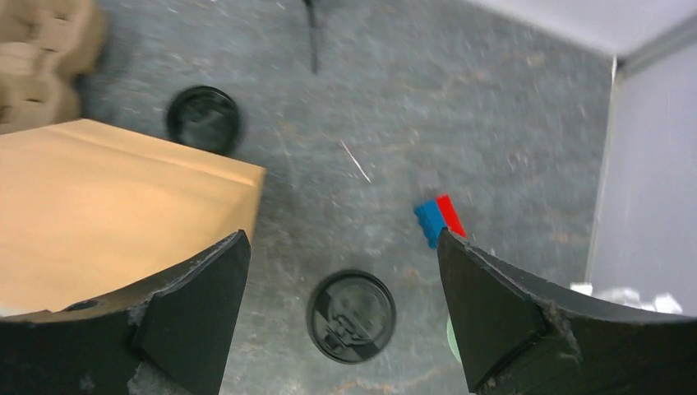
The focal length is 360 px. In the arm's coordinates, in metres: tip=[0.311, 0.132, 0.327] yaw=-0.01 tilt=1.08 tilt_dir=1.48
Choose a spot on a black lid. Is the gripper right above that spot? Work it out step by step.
Black lid: at (352, 313)
Going straight down, the gripper lands at: (312, 256)
Gap right in the image ≈ 0.034 m
Gap up in the image ≈ -0.058 m
Image right, in the arm's axes = (cos(yaw), sin(yaw)) = (cos(-0.01), sin(-0.01)) = (1.000, -0.010)
Image up, in the arm's axes = (-sin(yaw), cos(yaw)) = (0.010, 1.000)
Move = gap right · image right + gap up · image up = 0.034 · (1.000, -0.010) + (-0.058) · (0.010, 1.000) = (0.033, -0.058) m
Goal = tip + move = (0.311, 0.132) + (0.033, -0.058) = (0.344, 0.074) m
Length of the move = √(0.033² + (-0.058)²) = 0.067 m
Lined up (within 0.02 m)? 0.067 ≥ 0.02, so no
